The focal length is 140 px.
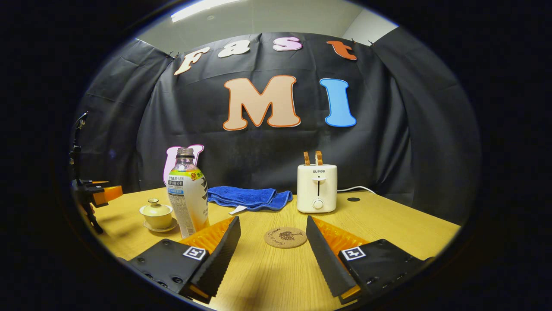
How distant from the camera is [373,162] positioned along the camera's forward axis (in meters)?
0.611

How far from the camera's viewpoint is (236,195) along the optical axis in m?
0.560

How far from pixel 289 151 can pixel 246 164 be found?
0.233 m

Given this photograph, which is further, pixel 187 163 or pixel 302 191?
pixel 302 191

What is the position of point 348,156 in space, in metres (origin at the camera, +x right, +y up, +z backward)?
(0.364, 0.012, -0.638)

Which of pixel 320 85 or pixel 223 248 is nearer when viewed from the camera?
pixel 223 248

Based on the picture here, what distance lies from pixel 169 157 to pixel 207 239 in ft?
2.954

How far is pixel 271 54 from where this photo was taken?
0.633 m

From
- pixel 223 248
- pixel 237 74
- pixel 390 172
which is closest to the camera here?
pixel 223 248

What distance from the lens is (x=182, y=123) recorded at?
0.713 m

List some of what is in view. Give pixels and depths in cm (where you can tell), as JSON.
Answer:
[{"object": "pale yellow wooden table", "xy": [387, 233]}, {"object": "cream toaster", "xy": [316, 188], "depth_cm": 39.8}, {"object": "clear plastic bottle", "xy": [188, 196]}, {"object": "folded blue terry-cloth towel", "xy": [248, 197], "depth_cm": 54.5}, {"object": "smooth glazed cream ceramic teacup", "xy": [156, 214]}, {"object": "round brown cork coaster", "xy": [285, 237], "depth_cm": 27.2}]

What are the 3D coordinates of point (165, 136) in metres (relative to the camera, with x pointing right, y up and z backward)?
(-0.769, 0.171, -0.715)

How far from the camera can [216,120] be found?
27.06 inches

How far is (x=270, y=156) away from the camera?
0.697 meters

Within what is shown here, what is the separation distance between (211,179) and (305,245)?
66.8cm

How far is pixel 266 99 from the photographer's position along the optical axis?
0.636 meters

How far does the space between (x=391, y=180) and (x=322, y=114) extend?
56.8cm

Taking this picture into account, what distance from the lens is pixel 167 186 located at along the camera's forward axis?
0.150m
